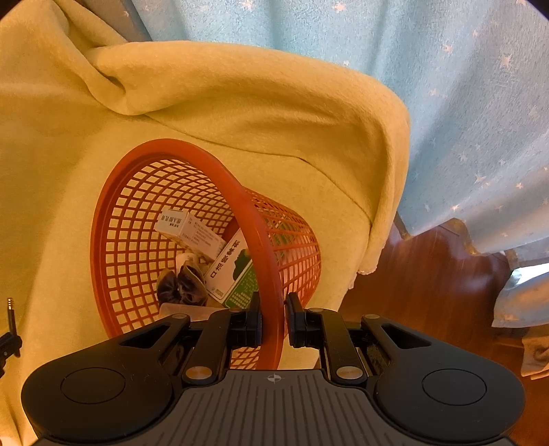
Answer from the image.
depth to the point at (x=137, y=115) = 36 cm
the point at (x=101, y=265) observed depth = 18 cm
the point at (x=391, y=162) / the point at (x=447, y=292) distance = 62 cm
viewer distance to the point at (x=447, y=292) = 62 cm
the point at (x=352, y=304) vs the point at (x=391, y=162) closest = The point at (x=391, y=162)
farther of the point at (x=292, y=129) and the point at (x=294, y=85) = The point at (x=292, y=129)
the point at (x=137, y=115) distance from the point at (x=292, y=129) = 28 cm
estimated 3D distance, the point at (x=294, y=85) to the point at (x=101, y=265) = 22 cm
